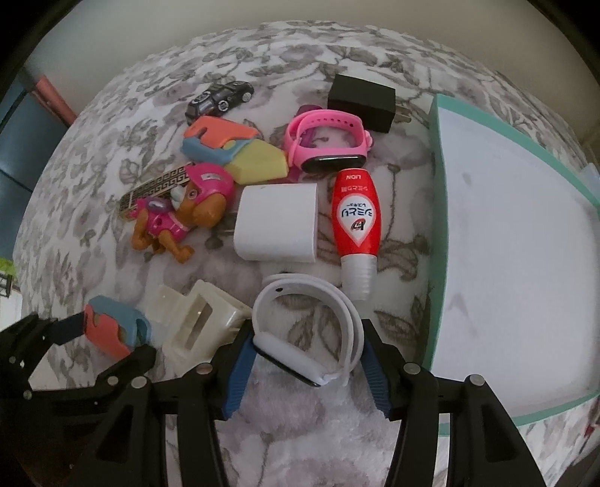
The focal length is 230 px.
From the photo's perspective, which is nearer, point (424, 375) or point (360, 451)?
point (424, 375)

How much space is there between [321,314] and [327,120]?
13.6 cm

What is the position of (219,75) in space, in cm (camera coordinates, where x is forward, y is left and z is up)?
(20.4, 10.6, 23.8)

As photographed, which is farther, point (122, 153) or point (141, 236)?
point (122, 153)

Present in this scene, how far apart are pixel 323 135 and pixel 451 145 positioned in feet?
0.352

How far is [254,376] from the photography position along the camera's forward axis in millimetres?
121

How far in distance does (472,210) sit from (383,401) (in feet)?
0.456

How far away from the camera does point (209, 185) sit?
0.388 feet

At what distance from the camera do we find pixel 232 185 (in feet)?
0.433

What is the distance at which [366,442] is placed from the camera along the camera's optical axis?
10.3 centimetres

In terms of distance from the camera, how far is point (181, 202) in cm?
12.1

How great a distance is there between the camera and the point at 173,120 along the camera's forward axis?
190 mm

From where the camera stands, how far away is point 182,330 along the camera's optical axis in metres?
0.109

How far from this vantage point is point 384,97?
13.5cm

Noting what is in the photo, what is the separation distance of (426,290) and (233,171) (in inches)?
5.61

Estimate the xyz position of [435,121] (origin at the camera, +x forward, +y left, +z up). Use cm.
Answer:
(12.4, -9.6, 10.4)

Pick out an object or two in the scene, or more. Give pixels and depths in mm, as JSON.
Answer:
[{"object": "white wristband", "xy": [311, 330], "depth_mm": 125}, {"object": "teal-rimmed tray", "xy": [437, 225], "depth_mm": 120}, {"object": "red tube", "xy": [356, 217], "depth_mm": 118}]
